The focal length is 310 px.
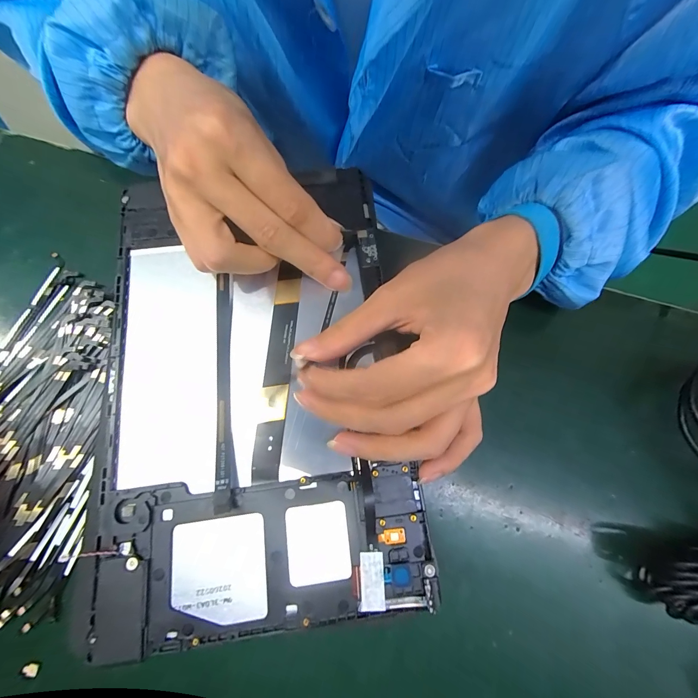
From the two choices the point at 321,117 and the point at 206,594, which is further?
the point at 321,117

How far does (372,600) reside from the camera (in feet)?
0.440

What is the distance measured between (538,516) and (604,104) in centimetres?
27.8

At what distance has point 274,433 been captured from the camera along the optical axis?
0.155 meters

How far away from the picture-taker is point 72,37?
0.158m

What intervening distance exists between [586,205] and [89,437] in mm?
329

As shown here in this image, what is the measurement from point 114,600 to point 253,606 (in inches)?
2.29

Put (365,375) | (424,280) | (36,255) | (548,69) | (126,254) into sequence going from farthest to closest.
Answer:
1. (36,255)
2. (548,69)
3. (126,254)
4. (424,280)
5. (365,375)

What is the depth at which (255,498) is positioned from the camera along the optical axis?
0.147m

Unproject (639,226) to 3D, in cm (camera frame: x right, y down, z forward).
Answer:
(16.6, -7.0, 17.7)

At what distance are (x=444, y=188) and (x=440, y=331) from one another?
0.270m

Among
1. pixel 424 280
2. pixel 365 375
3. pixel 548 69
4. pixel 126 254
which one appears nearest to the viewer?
pixel 365 375

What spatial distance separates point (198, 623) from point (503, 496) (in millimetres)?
176

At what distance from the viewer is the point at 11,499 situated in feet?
0.618

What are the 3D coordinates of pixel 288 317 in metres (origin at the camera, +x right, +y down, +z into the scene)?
(-0.034, -0.018, 0.173)

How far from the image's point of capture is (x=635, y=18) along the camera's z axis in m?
0.171

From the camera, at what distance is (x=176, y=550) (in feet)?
0.462

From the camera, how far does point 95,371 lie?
0.689ft

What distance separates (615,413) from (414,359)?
19.2 centimetres

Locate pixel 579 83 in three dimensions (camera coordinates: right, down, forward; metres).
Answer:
(0.159, -0.184, 0.215)

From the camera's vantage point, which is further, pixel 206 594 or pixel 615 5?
pixel 615 5

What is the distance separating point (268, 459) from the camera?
0.152m

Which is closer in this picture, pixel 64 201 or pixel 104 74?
pixel 104 74
